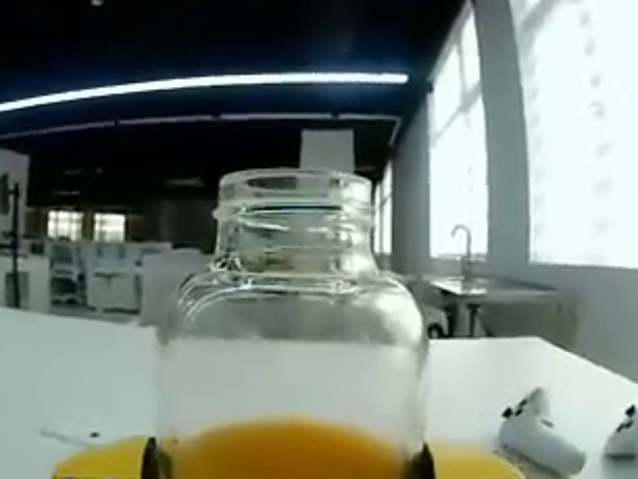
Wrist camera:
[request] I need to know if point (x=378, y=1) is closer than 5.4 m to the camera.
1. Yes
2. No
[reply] 1. Yes
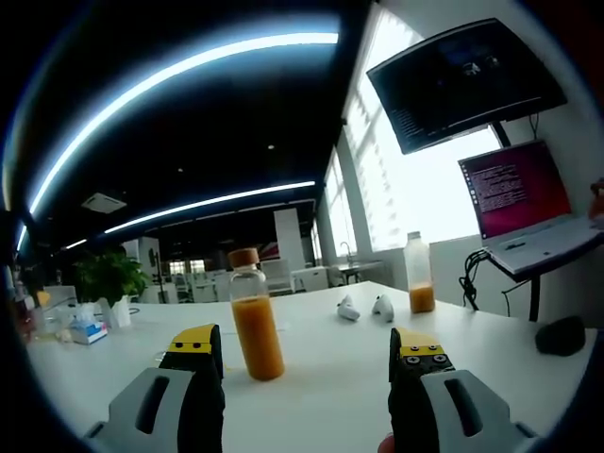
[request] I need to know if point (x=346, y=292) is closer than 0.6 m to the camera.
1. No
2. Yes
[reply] 1. No
